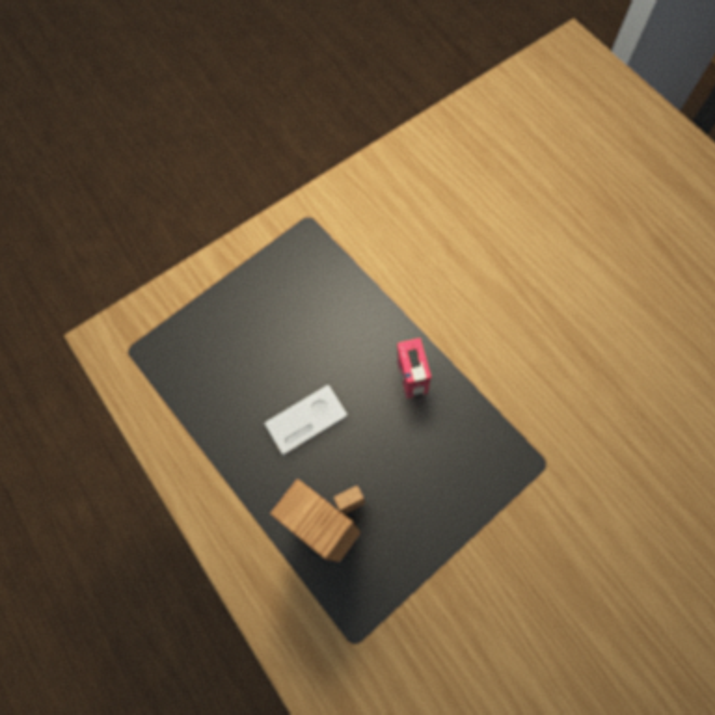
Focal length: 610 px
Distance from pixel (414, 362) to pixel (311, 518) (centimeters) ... 25.3 centimetres
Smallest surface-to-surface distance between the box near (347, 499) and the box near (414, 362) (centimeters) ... 14.3 centimetres
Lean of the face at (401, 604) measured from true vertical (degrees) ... 88°
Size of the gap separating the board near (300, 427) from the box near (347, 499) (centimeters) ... 9.3 centimetres
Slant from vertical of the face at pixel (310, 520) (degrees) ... 90°
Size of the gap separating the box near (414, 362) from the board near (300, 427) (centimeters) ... 8.6 centimetres
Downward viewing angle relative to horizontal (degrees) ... 70°
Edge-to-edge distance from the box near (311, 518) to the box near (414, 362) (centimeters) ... 18.2 centimetres
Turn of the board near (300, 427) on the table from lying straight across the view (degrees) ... 31°
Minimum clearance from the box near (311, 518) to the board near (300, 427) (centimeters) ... 7.2 centimetres
